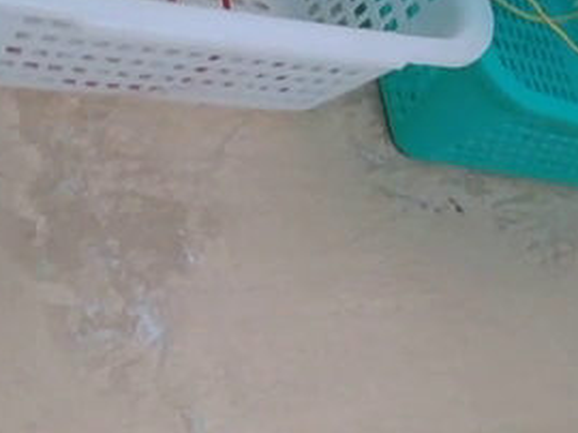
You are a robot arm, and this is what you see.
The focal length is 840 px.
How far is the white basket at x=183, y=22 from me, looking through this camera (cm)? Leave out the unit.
30.0
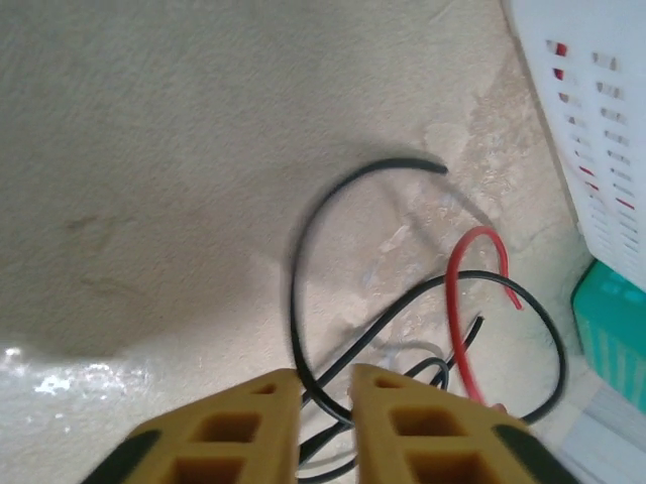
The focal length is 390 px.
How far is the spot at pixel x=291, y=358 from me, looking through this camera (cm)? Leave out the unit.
12.4
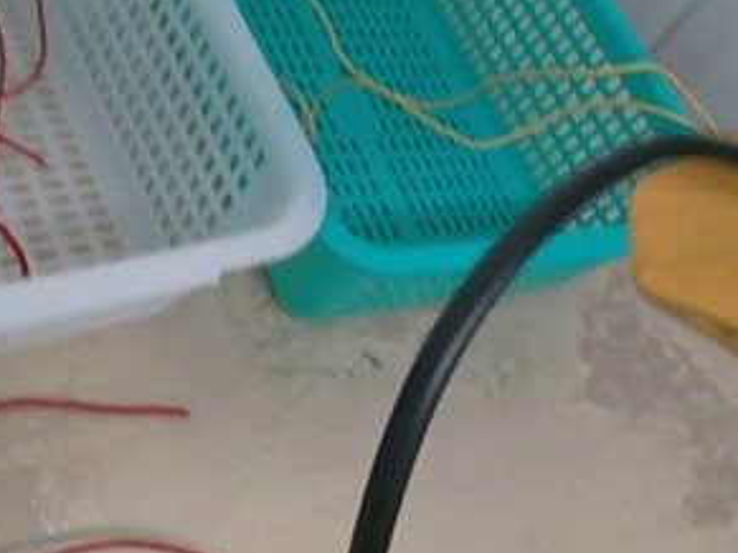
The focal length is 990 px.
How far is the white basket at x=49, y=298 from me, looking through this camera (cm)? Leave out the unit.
32.2
